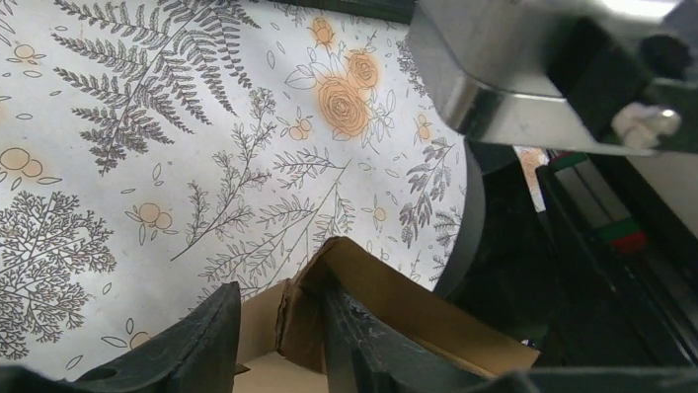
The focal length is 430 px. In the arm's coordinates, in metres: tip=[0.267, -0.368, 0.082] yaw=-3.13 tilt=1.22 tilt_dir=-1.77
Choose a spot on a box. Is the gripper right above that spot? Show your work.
Box: at (280, 390)
Where the gripper would land: (281, 294)
Gap right in the picture ≈ 0.011 m
Gap up in the picture ≈ -0.033 m
Picture right, in the arm's axes = (cos(yaw), sin(yaw)) = (cos(-3.13), sin(-3.13)) = (-1.000, -0.012)
Picture up, in the arm's axes = (-sin(yaw), cos(yaw)) = (0.012, -1.000)
Move = gap right · picture right + gap up · picture up = 0.011 · (-1.000, -0.012) + (-0.033) · (0.012, -1.000) = (-0.011, 0.033) m
New position = tip + move = (0.267, -0.368) + (-0.011, 0.033) = (0.256, -0.335) m
Length of the move = √((-0.011)² + 0.033²) = 0.035 m
Lined up (within 0.02 m)? 0.035 ≥ 0.02, so no
